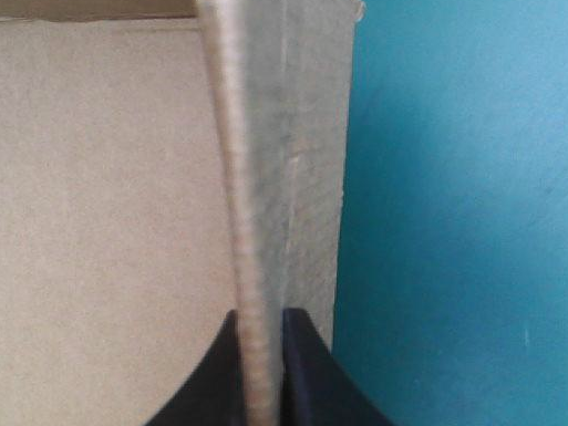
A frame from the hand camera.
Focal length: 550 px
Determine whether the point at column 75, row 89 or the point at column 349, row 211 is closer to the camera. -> point at column 75, row 89
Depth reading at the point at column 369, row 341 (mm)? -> 239
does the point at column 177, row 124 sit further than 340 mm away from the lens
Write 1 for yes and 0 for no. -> 0
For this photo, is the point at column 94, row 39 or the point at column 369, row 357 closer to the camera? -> point at column 94, row 39
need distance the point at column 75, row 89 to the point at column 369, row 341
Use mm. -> 157
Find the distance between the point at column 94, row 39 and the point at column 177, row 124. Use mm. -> 43
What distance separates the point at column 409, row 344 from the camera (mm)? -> 233
